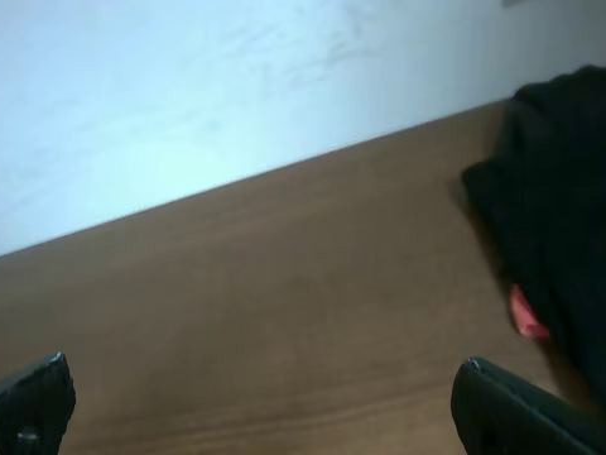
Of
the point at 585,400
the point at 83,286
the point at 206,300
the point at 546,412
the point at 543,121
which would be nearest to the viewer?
the point at 546,412

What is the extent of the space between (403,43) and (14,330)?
0.653m

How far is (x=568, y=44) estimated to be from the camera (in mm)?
610

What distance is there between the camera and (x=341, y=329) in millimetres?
382

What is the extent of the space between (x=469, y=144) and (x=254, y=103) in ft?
0.987

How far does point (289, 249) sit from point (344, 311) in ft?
0.395

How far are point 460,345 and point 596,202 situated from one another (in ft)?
0.583

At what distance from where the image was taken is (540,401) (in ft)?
0.243

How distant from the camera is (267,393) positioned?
34.8 centimetres

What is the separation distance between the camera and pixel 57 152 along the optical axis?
0.591 m

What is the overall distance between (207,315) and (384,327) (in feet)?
0.617

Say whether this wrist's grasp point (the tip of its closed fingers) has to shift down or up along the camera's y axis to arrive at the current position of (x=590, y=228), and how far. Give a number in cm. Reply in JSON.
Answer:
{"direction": "up", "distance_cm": 3.4}

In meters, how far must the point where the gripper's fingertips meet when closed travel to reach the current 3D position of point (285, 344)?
0.299

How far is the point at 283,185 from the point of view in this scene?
0.610m

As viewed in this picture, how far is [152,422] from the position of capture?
351mm

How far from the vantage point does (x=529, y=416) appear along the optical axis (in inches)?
2.88

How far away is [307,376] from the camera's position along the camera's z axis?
1.155 feet

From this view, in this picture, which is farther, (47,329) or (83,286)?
(83,286)

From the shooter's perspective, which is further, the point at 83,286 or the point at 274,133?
the point at 274,133

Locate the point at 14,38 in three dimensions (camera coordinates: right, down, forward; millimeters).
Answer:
(-380, -250, 500)

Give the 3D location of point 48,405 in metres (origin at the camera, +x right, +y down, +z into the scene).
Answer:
(-0.052, 0.037, 0.079)

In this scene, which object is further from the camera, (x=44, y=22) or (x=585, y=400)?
(x=44, y=22)

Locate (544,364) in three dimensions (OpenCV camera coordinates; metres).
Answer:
(0.174, 0.099, 0.314)

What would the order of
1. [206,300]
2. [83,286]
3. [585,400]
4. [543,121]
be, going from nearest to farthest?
[585,400] → [206,300] → [543,121] → [83,286]

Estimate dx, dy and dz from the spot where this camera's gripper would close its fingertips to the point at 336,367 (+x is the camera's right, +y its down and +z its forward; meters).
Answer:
(0.037, 0.084, 0.258)

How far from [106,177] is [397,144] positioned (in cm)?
45.2

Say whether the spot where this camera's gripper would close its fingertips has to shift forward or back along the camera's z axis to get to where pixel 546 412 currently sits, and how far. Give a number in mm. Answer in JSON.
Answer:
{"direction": "back", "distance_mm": 24}
